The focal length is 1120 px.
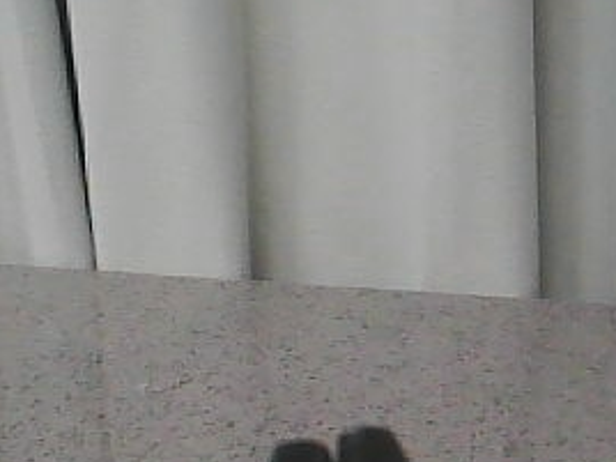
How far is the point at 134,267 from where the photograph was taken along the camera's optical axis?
0.677 meters

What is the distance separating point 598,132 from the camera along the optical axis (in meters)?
0.604

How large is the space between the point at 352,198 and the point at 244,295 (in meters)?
0.083

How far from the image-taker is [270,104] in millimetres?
646

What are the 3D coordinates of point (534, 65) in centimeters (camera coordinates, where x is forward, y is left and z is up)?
(59.4, -12.0, 8.8)

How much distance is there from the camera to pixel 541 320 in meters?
0.601

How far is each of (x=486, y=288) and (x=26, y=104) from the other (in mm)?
283

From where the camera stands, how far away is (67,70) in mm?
651

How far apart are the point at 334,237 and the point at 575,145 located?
0.488ft

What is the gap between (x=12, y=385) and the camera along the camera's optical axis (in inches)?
21.64

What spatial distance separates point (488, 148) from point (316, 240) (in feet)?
0.396

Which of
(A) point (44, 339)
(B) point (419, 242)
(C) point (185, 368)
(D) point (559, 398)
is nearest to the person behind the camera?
(D) point (559, 398)

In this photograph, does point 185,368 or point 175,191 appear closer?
point 185,368

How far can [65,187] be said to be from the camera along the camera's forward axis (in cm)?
67.0

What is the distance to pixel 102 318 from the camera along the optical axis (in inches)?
24.33

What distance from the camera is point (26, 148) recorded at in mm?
664

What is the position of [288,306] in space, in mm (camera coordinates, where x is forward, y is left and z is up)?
(625, 11, -42)

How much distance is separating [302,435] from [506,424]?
9.1cm

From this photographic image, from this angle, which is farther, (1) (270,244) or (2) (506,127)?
(1) (270,244)

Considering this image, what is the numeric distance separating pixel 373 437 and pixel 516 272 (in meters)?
0.526

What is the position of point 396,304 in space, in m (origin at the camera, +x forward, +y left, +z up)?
(0.625, -0.049, -0.041)

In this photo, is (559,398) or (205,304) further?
(205,304)

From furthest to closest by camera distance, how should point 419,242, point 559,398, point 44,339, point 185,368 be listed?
1. point 419,242
2. point 44,339
3. point 185,368
4. point 559,398
